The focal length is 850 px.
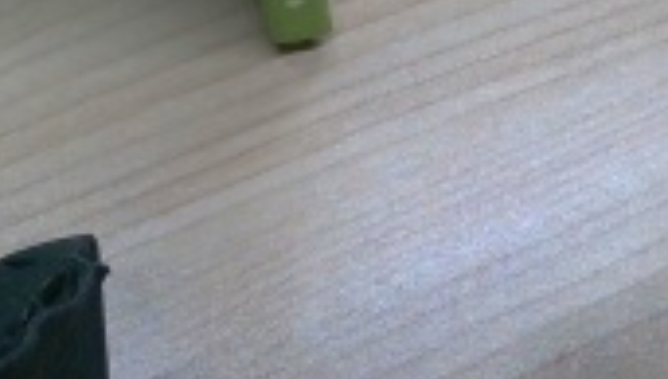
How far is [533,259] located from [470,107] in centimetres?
2.8

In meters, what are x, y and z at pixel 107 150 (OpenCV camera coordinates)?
(-0.035, -0.006, 0.129)

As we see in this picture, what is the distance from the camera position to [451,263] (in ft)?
0.389

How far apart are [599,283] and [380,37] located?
0.054 metres

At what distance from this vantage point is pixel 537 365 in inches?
4.33

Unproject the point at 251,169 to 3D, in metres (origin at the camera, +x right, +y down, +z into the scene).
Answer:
(-0.012, -0.003, 0.128)

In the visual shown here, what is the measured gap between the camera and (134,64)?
13.9cm

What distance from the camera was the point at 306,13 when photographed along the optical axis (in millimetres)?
134

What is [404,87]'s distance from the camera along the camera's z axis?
0.448 feet

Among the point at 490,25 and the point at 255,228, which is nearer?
the point at 255,228

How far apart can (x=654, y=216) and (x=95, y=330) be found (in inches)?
3.15

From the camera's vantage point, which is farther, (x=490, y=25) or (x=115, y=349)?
(x=490, y=25)

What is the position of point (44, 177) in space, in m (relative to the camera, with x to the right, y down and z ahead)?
(-0.043, -0.002, 0.127)

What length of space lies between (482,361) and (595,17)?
0.067m

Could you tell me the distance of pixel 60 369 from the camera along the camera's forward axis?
0.080 meters

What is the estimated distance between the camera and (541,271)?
4.64 inches

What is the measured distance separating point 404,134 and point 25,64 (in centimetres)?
6.3

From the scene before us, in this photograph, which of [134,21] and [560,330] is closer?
[560,330]

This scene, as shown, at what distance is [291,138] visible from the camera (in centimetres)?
13.1

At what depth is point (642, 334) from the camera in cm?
11.2
